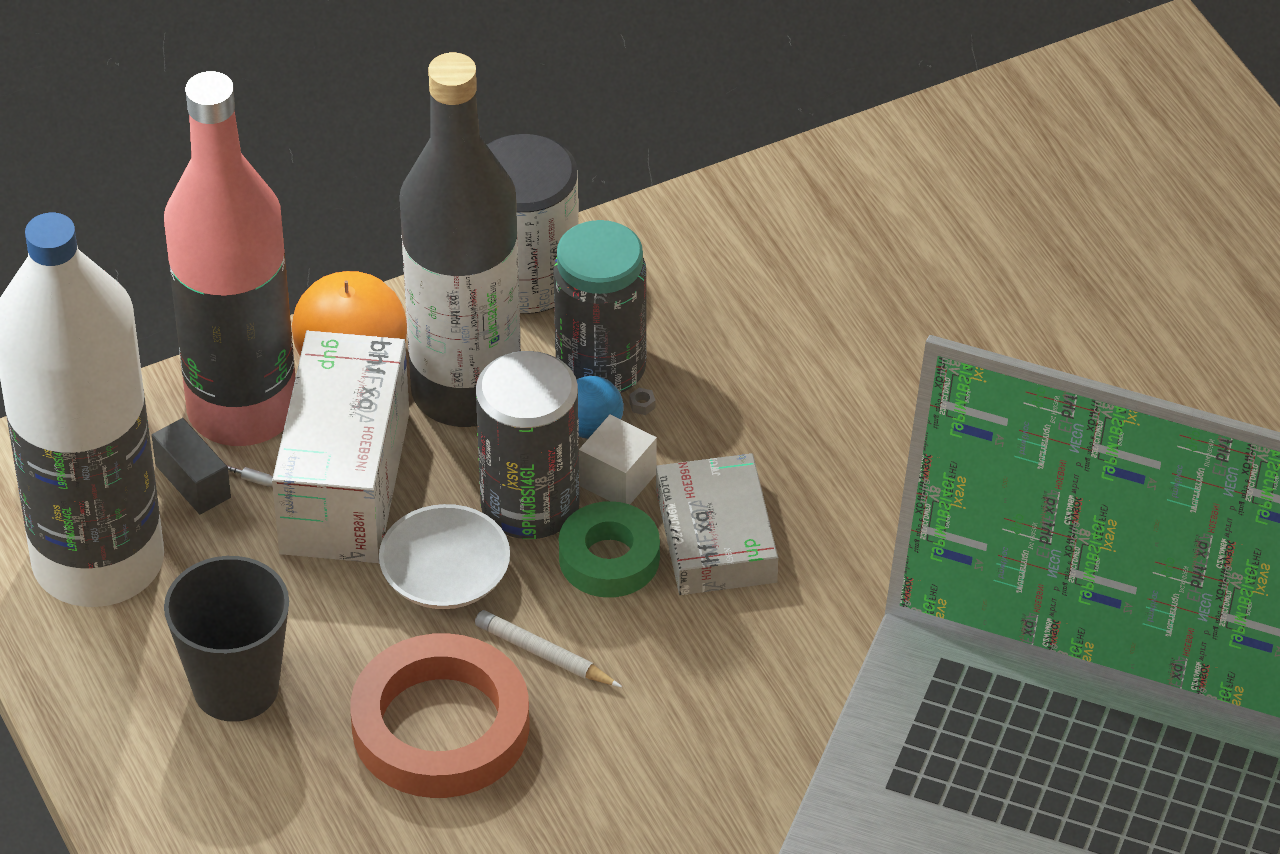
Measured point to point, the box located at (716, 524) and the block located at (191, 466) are 1.2 feet apart.
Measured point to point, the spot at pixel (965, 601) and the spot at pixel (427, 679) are 1.2 feet apart.
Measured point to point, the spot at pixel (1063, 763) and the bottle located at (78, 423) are 2.1 feet apart.
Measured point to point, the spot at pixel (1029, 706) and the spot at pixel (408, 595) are 1.3 feet apart.
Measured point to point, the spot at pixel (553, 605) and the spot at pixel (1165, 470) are 1.4 feet apart.
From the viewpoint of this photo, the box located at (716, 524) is 9.4 feet away.
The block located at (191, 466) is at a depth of 9.5 feet.
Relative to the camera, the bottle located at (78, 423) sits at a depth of 8.9 feet.
